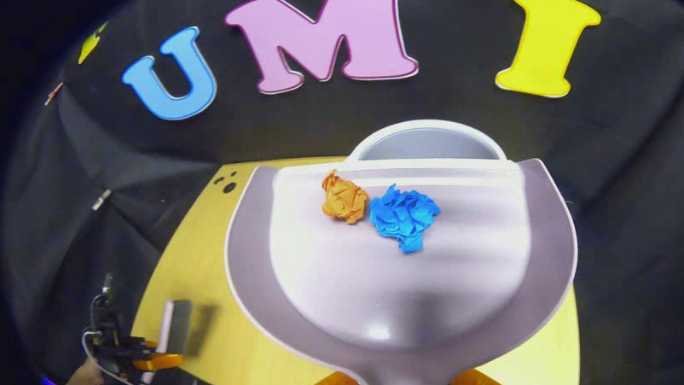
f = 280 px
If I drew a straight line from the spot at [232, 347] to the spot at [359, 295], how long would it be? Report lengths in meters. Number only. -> 0.510
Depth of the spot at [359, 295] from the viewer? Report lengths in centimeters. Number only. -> 15.4
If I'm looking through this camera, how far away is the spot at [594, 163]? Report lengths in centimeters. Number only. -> 46.6
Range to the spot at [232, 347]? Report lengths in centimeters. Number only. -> 47.7
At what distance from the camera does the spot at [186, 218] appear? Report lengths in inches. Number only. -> 33.3
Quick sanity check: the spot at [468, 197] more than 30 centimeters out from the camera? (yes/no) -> No
